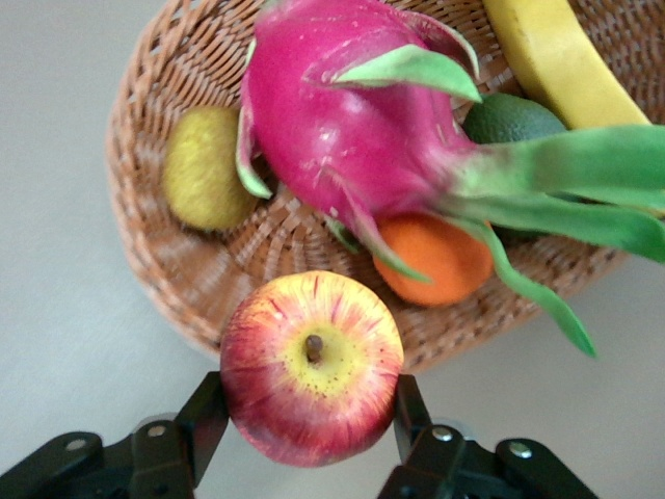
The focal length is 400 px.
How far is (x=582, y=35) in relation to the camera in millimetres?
232

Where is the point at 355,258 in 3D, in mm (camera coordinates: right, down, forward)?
(13, 3, 269)

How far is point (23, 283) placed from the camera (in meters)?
0.27

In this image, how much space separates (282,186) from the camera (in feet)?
0.85

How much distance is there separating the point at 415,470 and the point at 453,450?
0.02 meters

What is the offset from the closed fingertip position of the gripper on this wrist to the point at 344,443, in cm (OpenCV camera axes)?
(1.3, 0.1, -2.9)

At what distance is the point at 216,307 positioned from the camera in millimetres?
231

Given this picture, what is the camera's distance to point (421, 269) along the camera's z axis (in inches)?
8.35

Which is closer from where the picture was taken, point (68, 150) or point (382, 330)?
point (382, 330)

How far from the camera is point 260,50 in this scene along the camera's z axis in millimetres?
187

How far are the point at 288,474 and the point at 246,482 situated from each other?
0.105ft

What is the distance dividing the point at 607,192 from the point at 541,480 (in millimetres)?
95

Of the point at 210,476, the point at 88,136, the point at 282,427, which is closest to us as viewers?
the point at 282,427

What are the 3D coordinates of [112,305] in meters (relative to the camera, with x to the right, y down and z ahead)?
(-0.156, 0.036, 0.280)

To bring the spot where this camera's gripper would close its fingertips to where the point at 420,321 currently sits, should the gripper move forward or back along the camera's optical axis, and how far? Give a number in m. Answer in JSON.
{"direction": "forward", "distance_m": 0.087}

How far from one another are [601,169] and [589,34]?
186 millimetres

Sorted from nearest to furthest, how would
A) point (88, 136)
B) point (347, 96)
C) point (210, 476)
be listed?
point (347, 96) → point (88, 136) → point (210, 476)

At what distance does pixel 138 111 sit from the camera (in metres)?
0.21

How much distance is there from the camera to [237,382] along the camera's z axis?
0.450ft

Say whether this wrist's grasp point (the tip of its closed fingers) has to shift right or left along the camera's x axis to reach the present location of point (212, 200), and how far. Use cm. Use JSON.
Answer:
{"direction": "left", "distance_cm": 5.4}

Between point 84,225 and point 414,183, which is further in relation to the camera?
point 84,225

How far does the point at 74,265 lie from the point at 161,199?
10.5 cm

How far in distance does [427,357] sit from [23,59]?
315 mm

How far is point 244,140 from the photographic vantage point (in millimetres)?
193

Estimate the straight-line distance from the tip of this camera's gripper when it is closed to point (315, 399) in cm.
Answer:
3.4

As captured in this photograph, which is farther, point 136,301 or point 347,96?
point 136,301

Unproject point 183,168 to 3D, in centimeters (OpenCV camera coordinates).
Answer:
(-7.8, -4.3, 20.4)
